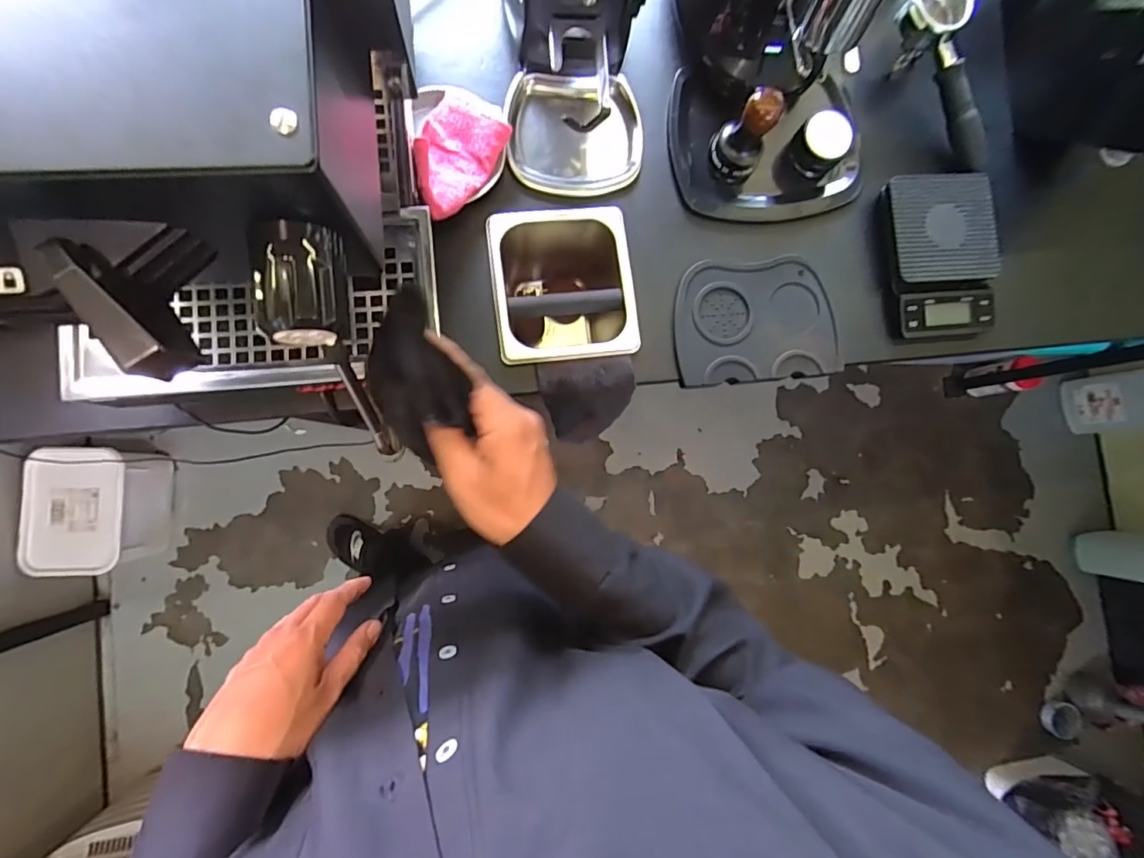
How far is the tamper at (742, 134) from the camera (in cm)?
57.1
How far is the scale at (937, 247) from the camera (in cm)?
61.4
